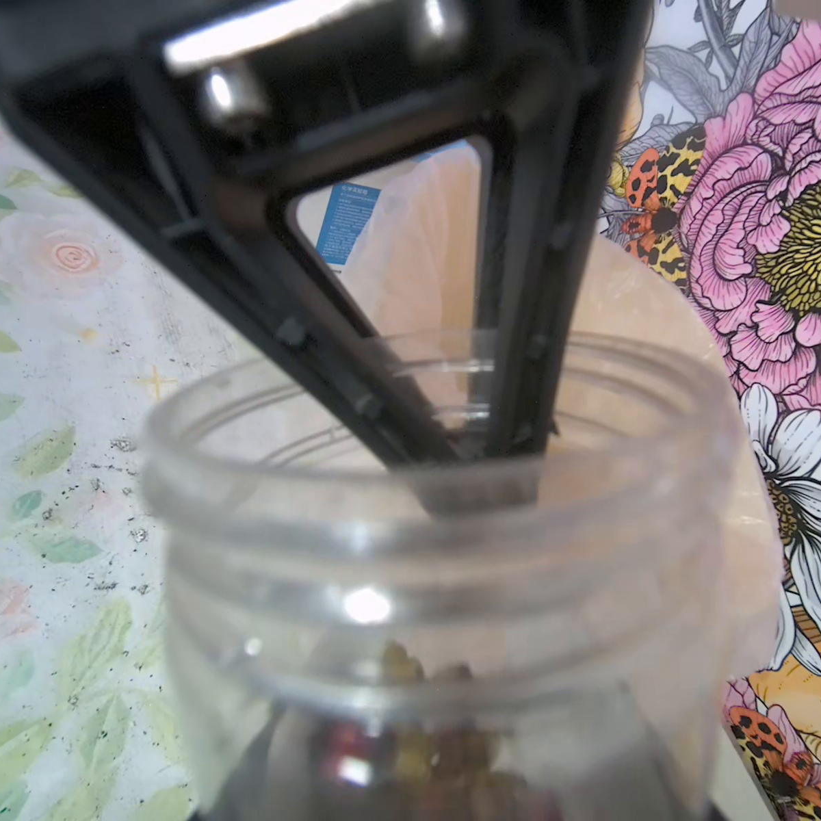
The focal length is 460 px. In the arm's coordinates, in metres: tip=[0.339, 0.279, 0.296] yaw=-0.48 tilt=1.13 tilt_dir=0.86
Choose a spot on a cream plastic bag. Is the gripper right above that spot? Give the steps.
Cream plastic bag: at (410, 271)
Where the gripper would land: (264, 749)
Error right in the picture ≈ -0.013 m (as if seen from straight overhead; perspective puts the point's pixel right of the landing spot)
Error up in the picture ≈ 0.140 m
Picture right, in the arm's axes = (cos(yaw), sin(yaw)) = (cos(-0.48), sin(-0.48)) = (0.887, -0.462)
Picture up, in the arm's axes = (-sin(yaw), cos(yaw)) = (0.462, 0.887)
Move = error right × picture right + error up × picture up = -0.013 × (0.887, -0.462) + 0.140 × (0.462, 0.887) = (0.053, 0.130) m
Goal = tip + move = (0.339, 0.279) + (0.053, 0.130) = (0.392, 0.409) m
Length of the move = √(0.053² + 0.130²) = 0.140 m
Lined up (within 0.02 m)? 0.140 ≥ 0.02, so no
